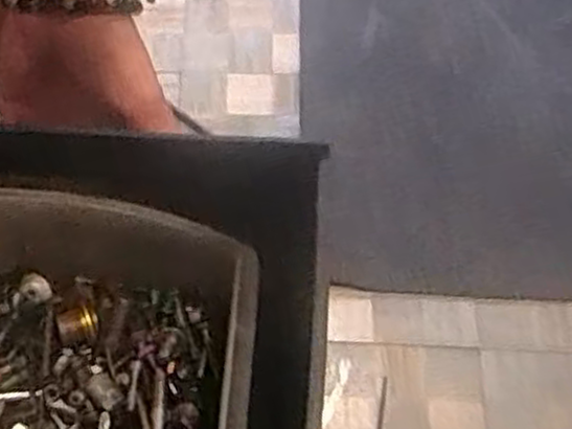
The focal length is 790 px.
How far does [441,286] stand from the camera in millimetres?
1133

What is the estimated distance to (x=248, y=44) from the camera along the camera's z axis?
125.8cm

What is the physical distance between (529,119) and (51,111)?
95.1 cm

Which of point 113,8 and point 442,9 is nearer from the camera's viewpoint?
point 113,8

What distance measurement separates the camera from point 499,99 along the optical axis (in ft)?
4.109

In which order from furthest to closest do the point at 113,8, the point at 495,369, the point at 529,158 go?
the point at 529,158 > the point at 495,369 > the point at 113,8

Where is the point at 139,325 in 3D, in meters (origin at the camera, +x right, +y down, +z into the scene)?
(-0.083, 0.063, 0.444)

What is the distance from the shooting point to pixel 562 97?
1.259 meters

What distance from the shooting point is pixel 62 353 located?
0.414 metres

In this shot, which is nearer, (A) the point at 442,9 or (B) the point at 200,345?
(B) the point at 200,345

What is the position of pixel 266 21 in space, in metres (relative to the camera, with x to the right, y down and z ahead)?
(-0.034, -0.308, 1.270)

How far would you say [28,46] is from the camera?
0.421m

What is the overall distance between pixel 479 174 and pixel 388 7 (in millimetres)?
303

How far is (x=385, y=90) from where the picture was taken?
1230mm

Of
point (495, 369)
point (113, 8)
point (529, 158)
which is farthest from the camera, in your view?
point (529, 158)

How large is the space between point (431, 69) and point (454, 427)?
526 millimetres

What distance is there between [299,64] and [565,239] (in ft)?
1.477

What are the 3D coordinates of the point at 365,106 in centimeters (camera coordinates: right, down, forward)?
(11.5, -16.2, 121.7)

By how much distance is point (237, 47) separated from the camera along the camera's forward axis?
4.121 ft

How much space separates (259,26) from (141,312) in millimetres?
895

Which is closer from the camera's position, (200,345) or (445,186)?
(200,345)

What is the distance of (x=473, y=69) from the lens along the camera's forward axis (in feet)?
4.143

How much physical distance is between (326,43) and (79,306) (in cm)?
91.4
